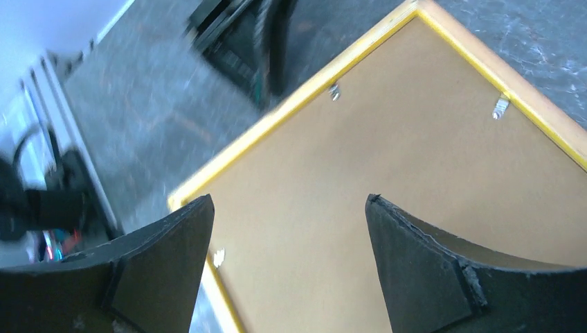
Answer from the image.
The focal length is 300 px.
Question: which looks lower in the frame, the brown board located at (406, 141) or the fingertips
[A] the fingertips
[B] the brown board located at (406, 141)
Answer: [A] the fingertips

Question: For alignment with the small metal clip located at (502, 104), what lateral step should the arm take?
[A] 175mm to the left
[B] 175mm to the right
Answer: [B] 175mm to the right

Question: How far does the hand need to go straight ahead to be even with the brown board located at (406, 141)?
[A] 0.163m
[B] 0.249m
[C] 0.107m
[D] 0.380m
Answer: [C] 0.107m

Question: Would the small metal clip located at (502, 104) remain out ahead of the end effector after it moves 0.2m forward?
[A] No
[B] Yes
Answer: [A] No

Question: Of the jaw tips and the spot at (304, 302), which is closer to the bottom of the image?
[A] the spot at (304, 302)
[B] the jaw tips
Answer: [A] the spot at (304, 302)

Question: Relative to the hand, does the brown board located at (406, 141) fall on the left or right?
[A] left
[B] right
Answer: [B] right

